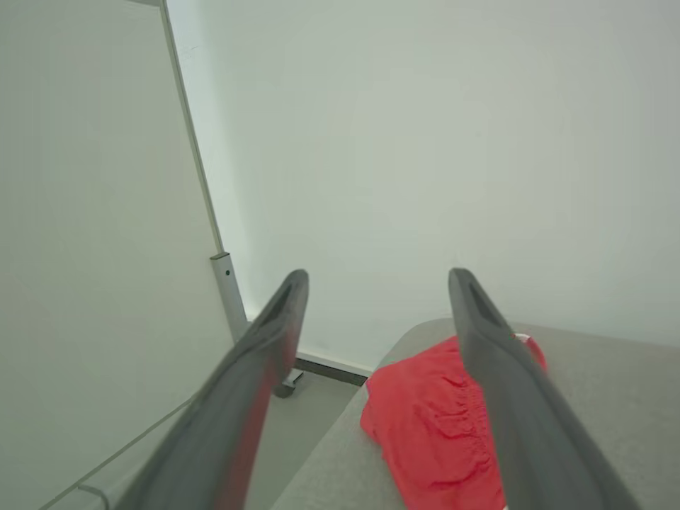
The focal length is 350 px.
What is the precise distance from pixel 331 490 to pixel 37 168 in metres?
0.664

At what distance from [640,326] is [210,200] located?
89.2 centimetres

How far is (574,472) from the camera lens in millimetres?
52

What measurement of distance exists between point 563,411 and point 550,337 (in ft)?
1.512

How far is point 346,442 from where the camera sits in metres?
0.343

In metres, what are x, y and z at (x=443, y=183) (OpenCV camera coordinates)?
(0.188, -0.130, 0.618)

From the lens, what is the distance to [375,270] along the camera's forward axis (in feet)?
2.431

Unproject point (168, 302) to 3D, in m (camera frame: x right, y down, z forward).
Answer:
(-0.370, 0.103, 0.774)

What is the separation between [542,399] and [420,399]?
27.6cm

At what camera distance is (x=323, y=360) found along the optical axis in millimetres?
899

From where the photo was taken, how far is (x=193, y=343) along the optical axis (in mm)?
822

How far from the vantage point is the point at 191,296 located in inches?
31.99

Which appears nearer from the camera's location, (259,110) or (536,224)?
(536,224)

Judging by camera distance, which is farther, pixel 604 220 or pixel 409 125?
pixel 409 125

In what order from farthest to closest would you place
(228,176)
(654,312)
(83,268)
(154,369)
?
(228,176)
(154,369)
(83,268)
(654,312)

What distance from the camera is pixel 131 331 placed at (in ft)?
2.359

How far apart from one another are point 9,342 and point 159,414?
1.052ft

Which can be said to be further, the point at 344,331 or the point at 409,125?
the point at 344,331

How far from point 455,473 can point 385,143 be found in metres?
0.554

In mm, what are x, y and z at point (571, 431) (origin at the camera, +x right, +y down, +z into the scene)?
(42, 32, 57)

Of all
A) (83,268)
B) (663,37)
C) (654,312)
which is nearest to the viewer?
(663,37)

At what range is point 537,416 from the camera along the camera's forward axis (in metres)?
0.062

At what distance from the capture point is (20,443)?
591mm
